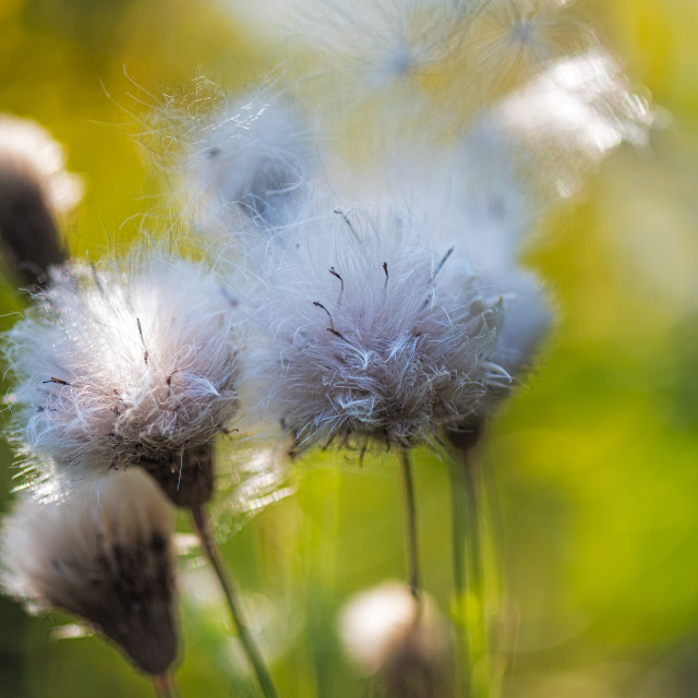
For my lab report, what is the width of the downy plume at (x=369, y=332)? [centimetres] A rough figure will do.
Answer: 3 cm
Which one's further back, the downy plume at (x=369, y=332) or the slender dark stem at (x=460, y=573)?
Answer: the slender dark stem
